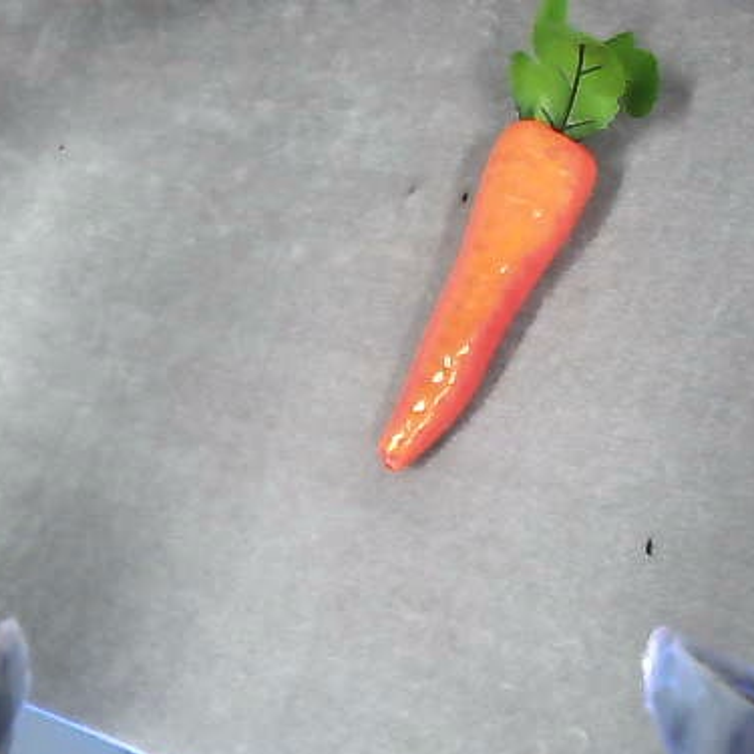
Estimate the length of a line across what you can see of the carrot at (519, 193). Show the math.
Physical size ≈ 16.5 cm
Edges: (379, 447), (605, 41)
Size in the image = sqrt((605 - 379)^2 + (447 - 41)^2) = 465 px
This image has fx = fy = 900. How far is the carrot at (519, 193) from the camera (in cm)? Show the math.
Depth = focal length * physical size / size in the image = 900 * 16.5 / 465 = 31.9 cm
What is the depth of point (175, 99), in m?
0.44
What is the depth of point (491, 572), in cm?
33.1
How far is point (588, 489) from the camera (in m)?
0.33
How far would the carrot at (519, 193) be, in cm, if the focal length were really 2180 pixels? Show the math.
Depth = focal length * physical size / size in the image = 2180 * 16.5 / 465 = 77.4 cm
